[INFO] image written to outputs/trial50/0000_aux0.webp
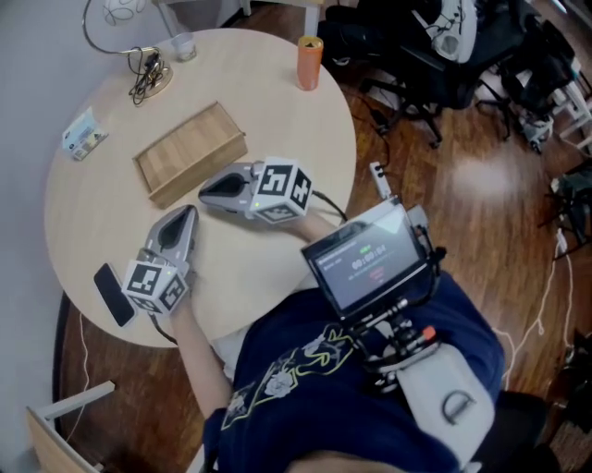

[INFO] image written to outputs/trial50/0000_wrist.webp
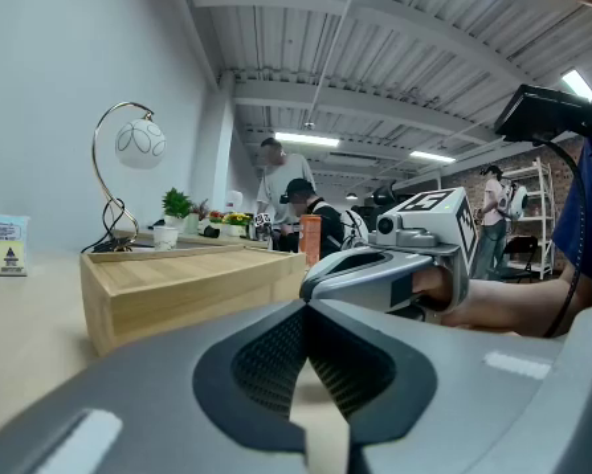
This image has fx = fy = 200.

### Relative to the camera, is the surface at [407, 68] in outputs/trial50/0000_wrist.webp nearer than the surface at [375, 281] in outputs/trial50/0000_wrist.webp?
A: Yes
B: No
B

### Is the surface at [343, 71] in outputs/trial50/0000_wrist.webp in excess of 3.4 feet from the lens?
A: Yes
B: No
A

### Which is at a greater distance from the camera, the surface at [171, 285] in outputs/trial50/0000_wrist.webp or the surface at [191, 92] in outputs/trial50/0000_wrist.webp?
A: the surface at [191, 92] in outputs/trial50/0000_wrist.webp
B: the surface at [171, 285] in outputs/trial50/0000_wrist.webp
A

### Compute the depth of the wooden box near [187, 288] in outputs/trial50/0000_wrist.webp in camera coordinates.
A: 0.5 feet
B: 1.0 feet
A

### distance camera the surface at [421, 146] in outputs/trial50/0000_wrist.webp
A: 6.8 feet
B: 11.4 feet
B

